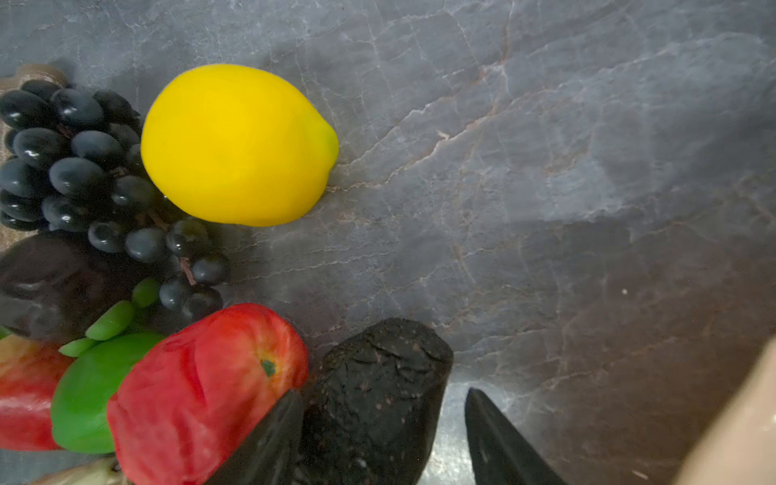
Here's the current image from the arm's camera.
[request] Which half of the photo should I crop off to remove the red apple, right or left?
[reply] Left
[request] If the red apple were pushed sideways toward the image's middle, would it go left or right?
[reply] Right
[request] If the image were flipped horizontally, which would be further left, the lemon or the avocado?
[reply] The avocado
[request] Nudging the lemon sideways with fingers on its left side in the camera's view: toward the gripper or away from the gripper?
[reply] Toward the gripper
